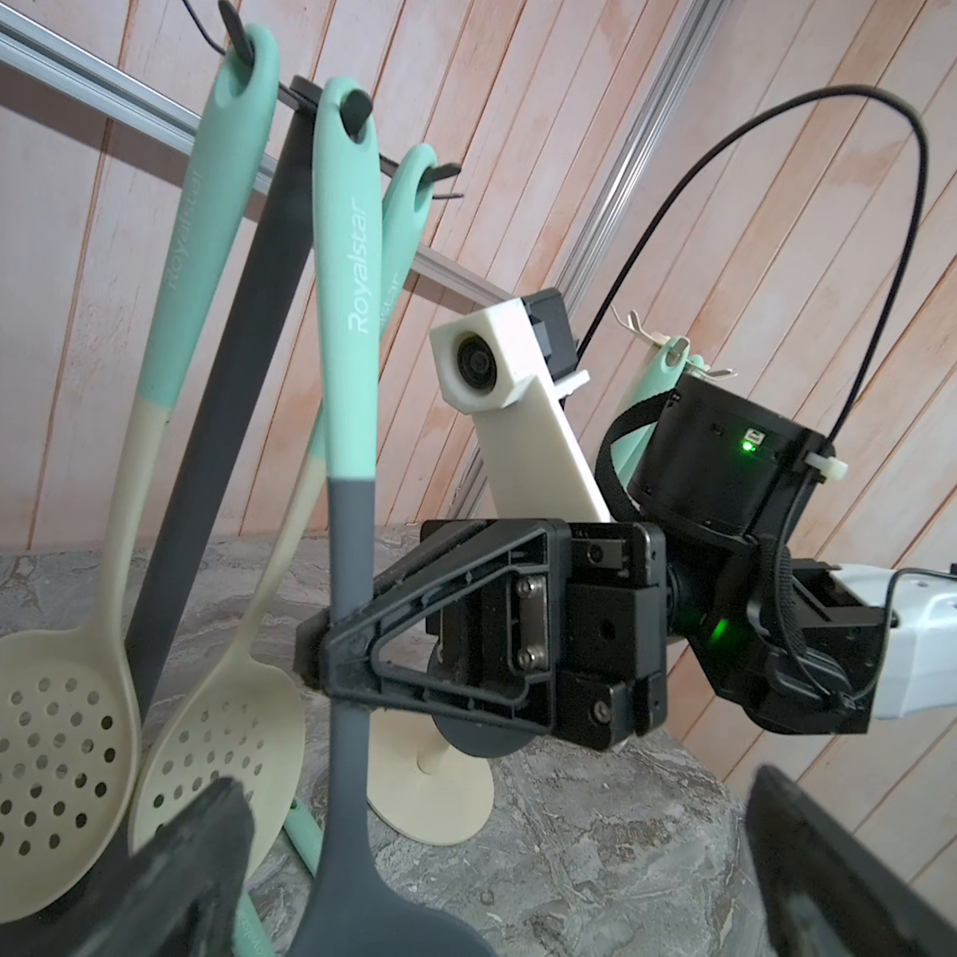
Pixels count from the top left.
Operator: How far off is the mint-green handle at column 244, row 91 from whoever took this picture (mm)? Leave out the unit.
Robot: 145
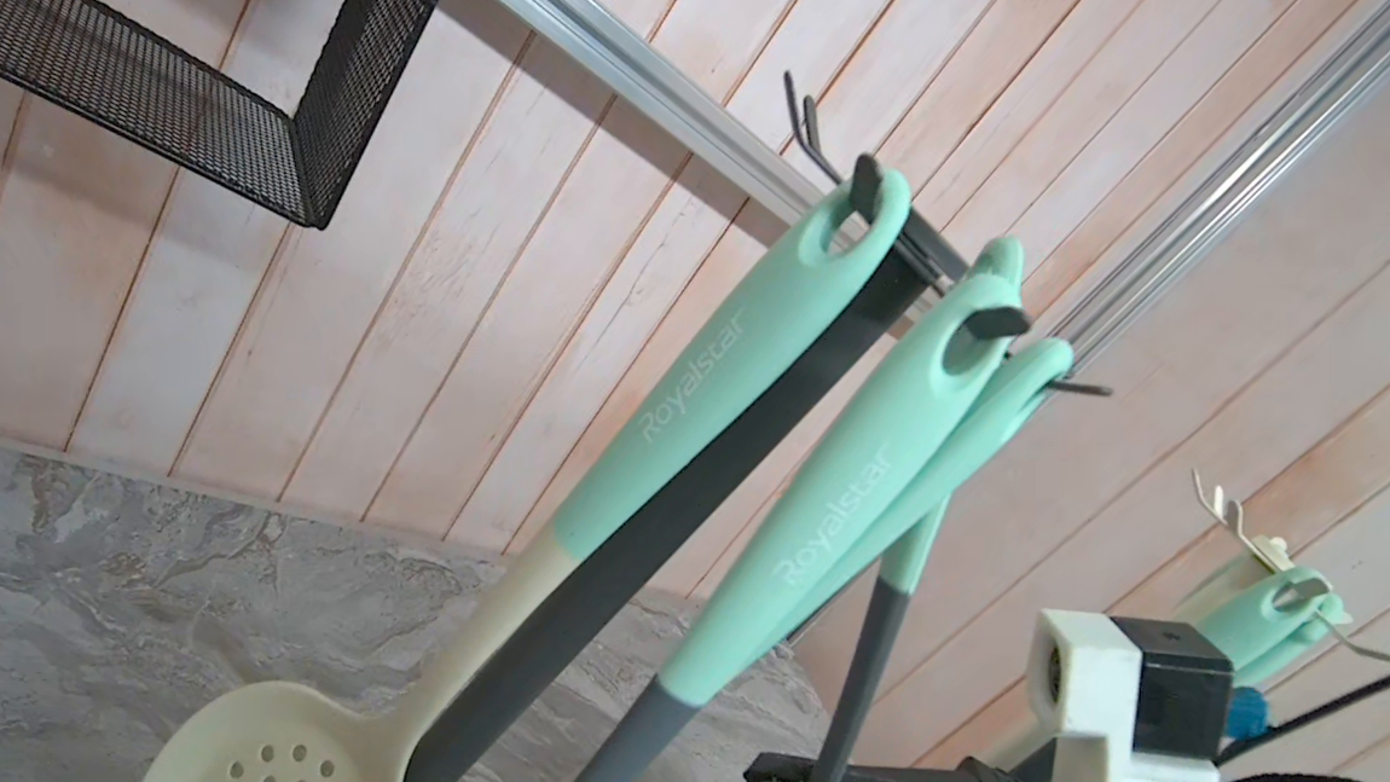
Operator: How far off is the mint-green handle at column 930, row 377 from whoever took this picture (mm)? Leave out the unit.
Robot: 158
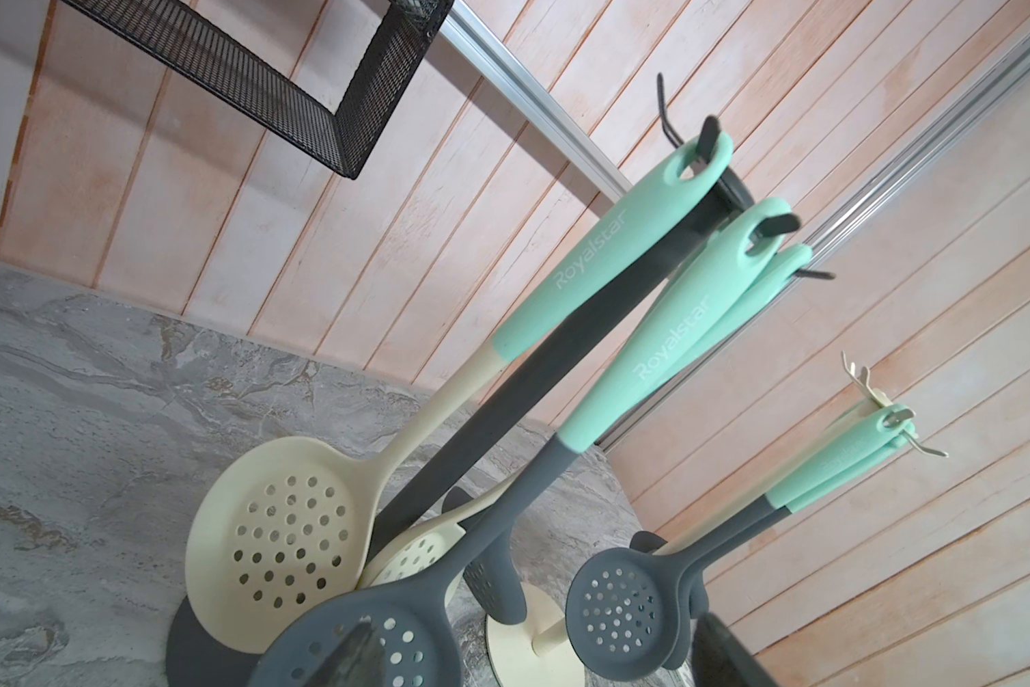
Operator: How far off is the mint-green handle at column 662, row 197 from whoever took this picture (mm)? Leave out the unit.
Robot: 153
